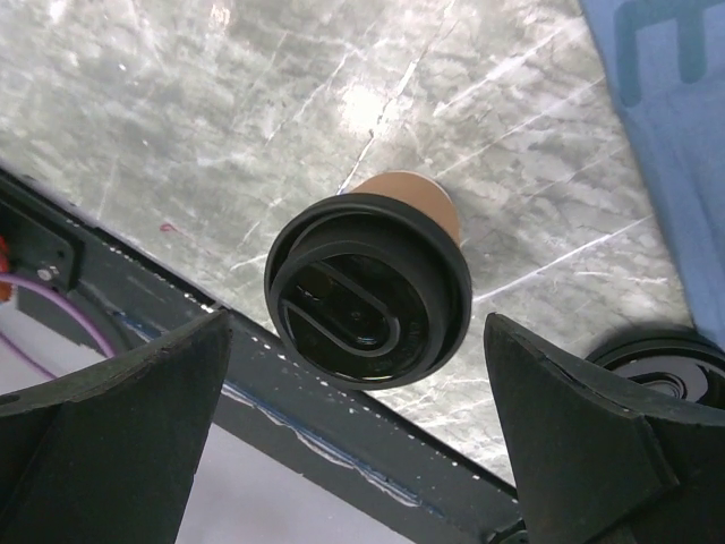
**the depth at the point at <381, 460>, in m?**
The point at <381, 460> sits about 0.370 meters away.

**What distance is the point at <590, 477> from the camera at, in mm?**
77 millimeters, roughly.

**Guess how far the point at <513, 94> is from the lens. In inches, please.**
Its depth is about 8.6 inches.

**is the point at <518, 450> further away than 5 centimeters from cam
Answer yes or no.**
Yes

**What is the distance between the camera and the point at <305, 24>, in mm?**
The depth is 226 millimeters.

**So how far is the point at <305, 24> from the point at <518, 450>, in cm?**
I'd say 21.7 centimeters.

